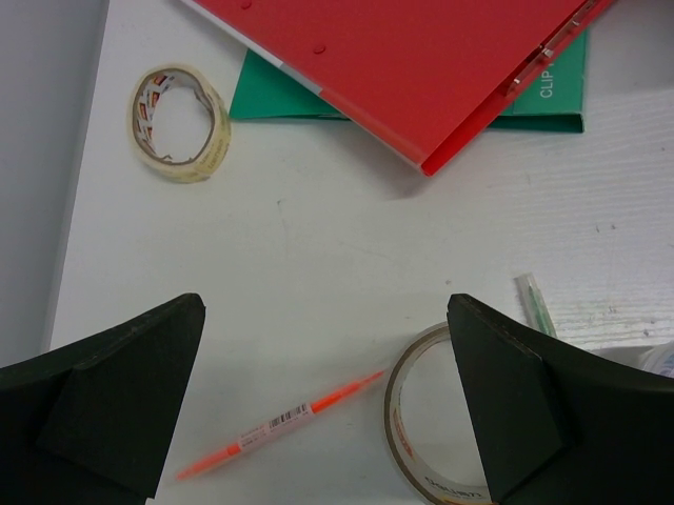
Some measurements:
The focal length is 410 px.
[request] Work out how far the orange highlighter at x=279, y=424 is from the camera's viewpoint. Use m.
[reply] 0.234 m
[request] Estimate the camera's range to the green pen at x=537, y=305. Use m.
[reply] 0.221 m
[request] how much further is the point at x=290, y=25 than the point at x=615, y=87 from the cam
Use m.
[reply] 0.039 m
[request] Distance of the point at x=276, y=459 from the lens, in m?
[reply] 0.233 m
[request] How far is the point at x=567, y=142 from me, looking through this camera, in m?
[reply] 0.243 m
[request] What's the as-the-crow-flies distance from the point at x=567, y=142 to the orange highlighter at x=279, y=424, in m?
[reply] 0.236 m
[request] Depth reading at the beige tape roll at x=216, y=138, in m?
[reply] 0.291 m
